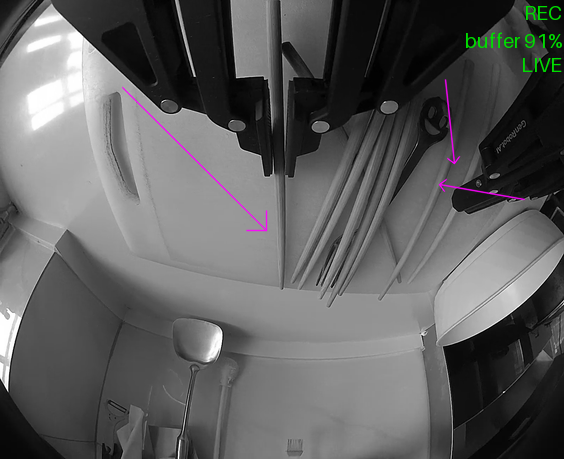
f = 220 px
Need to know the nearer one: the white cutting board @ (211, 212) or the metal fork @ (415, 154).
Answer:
metal fork
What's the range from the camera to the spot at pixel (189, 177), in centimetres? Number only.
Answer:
14
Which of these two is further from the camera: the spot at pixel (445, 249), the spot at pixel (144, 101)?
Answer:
spot at pixel (445, 249)
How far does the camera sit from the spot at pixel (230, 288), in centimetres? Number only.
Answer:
26
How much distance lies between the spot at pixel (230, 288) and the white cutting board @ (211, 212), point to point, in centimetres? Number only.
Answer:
13
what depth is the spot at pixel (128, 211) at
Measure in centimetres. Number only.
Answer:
17
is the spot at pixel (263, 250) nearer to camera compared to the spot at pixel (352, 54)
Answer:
no
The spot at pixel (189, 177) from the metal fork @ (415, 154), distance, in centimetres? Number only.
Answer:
15
